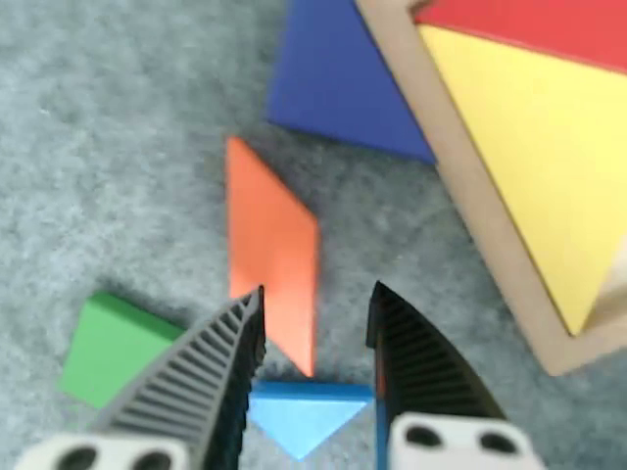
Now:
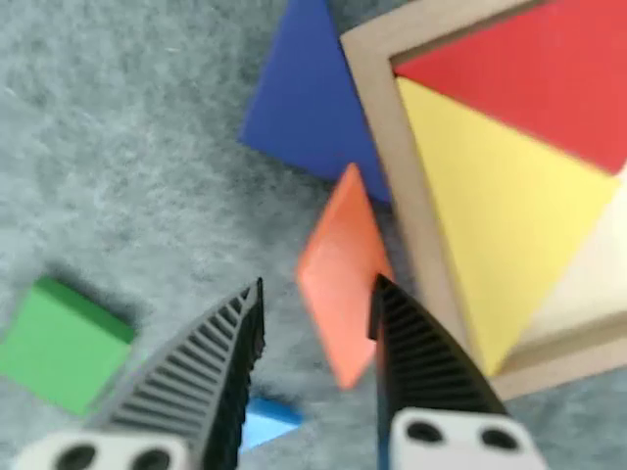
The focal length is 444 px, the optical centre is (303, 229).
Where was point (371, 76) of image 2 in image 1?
[390, 30]
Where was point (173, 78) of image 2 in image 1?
[194, 74]
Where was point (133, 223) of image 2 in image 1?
[174, 225]
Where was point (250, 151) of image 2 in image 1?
[279, 131]
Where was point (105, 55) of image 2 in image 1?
[126, 61]
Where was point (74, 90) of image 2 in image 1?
[102, 101]
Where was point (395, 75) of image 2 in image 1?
[417, 24]
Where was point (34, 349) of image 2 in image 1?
[96, 365]
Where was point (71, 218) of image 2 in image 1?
[115, 229]
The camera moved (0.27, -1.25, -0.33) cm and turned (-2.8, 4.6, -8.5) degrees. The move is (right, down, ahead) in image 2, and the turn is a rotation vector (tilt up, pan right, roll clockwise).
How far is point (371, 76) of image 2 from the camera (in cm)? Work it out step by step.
Match in image 1: (390, 30)
Lens distortion: small
With the camera's turn undone = (390, 30) rotated by (2.8, -4.6, 8.5) degrees = (385, 19)
Disparity in y = 19 - 76 = -57 px
Pixels from centre = 19 - 229 = -210 px
Depth = (focal length * move down - pixels from centre * move ahead) / disparity = (444 * (-1.25) - (-210) * (-0.33)) / (-57) = (-555 - 69.3) / (-57) = -624.3 / (-57) = 11.0 cm
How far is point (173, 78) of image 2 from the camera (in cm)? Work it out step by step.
Match in image 1: (194, 74)
Lens distortion: small
With the camera's turn undone = (194, 74) rotated by (2.8, -4.6, 8.5) degrees = (180, 28)
Disparity in y = 28 - 78 = -50 px
Pixels from centre = 28 - 229 = -201 px
Depth = (focal length * move down - pixels from centre * move ahead) / disparity = (444 * (-1.25) - (-201) * (-0.33)) / (-50) = (-555 - 66.33) / (-50) = -621.33 / (-50) = 12.4 cm
